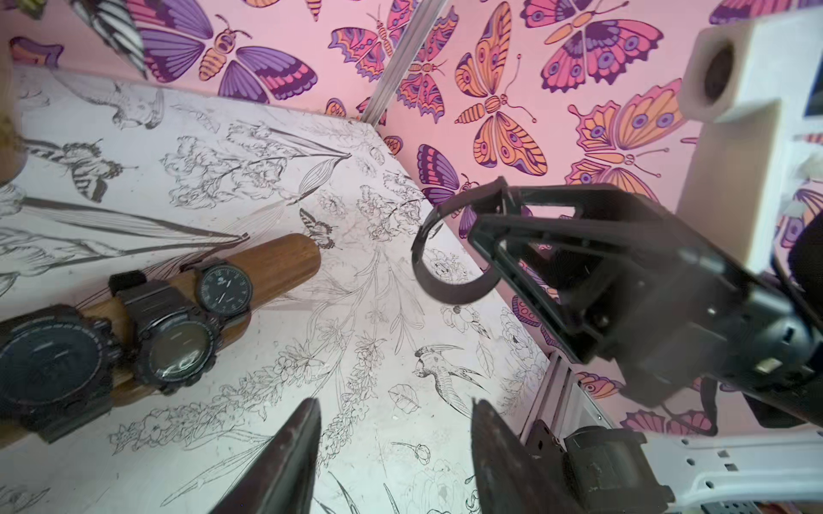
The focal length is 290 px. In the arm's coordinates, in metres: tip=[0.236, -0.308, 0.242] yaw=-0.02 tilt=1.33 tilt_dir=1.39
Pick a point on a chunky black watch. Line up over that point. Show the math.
Chunky black watch: at (61, 350)
Where the gripper would land: (238, 511)
Offset right in the picture ≈ -0.132 m
Offset up in the picture ≈ 0.046 m
Picture right, in the arm's axes = (cos(yaw), sin(yaw)) = (cos(-0.02), sin(-0.02)) = (1.000, -0.020)
Picture up, in the arm's axes = (-sin(yaw), cos(yaw)) = (0.020, 1.000)
Move = offset right × picture right + offset up × picture up = -0.132 × (1.000, -0.020) + 0.046 × (0.020, 1.000) = (-0.131, 0.049) m
Goal = tip + move = (0.236, -0.308) + (-0.131, 0.049) = (0.105, -0.259) m
Distance to move = √((-0.131)² + 0.049²) = 0.140 m
Already lined up (within 0.02 m)? 0.140 ≥ 0.02, so no
